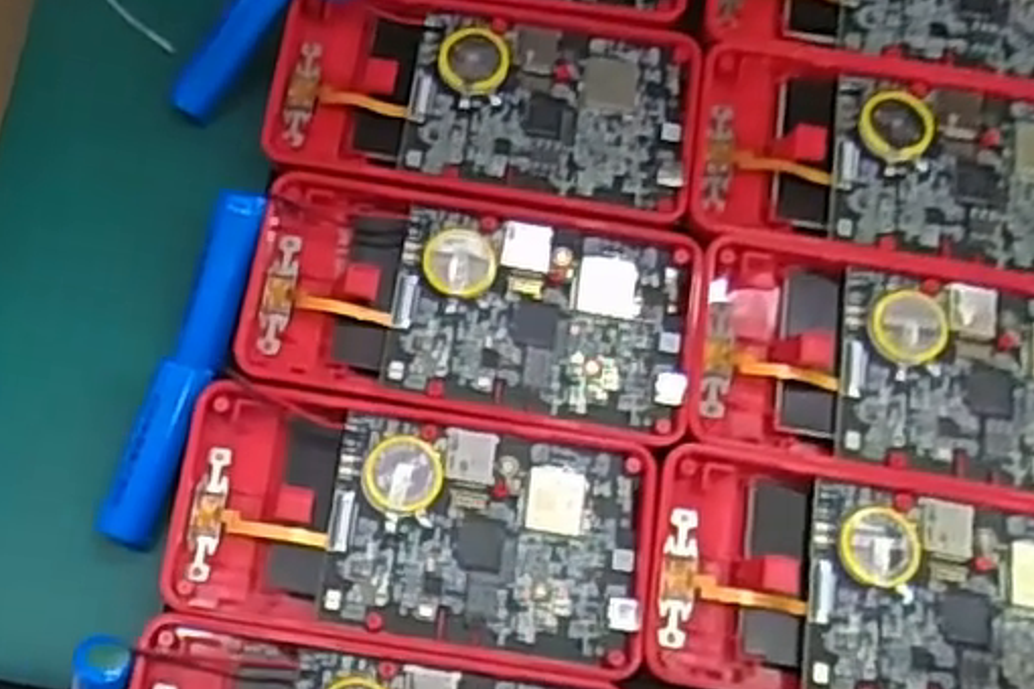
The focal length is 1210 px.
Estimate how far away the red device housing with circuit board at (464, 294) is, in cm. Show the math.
Edges: (250, 270), (695, 343)
True size ≈ 12.5 cm
Apparent size = √((695 − 250)² + (343 − 270)²) = 451 px
Depth = focal length × true size / apparent size = 1210 × 12.5 / 451 = 33.5 cm
